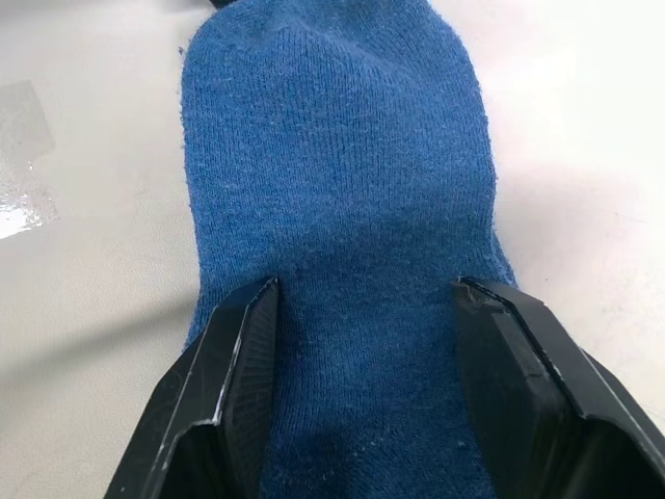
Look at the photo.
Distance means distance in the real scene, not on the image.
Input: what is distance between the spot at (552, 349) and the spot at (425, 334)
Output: roughly 1.4 inches
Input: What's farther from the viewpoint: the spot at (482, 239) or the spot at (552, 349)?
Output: the spot at (482, 239)
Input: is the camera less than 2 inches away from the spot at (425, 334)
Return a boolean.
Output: false
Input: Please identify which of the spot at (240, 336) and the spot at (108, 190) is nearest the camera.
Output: the spot at (240, 336)
